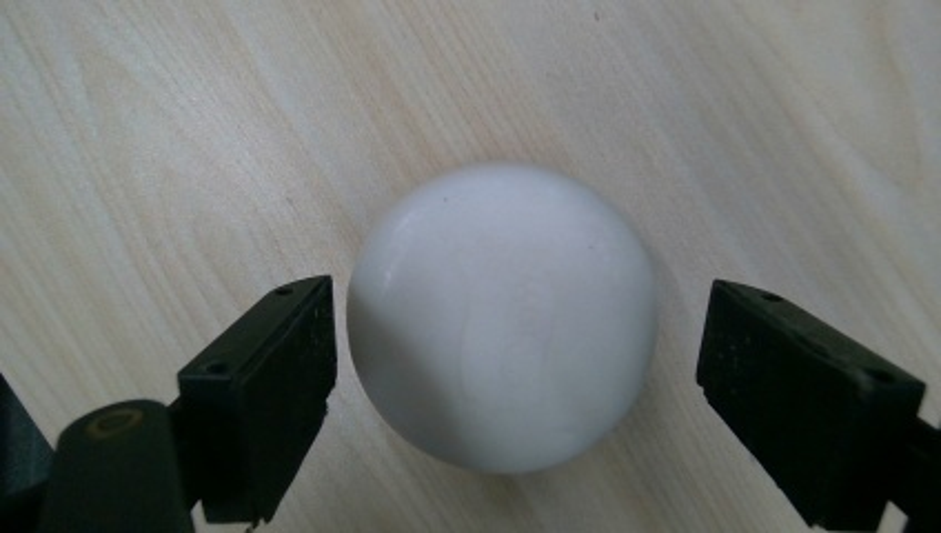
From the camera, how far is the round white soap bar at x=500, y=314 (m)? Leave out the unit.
0.094
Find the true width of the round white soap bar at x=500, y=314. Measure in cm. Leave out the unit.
6.1
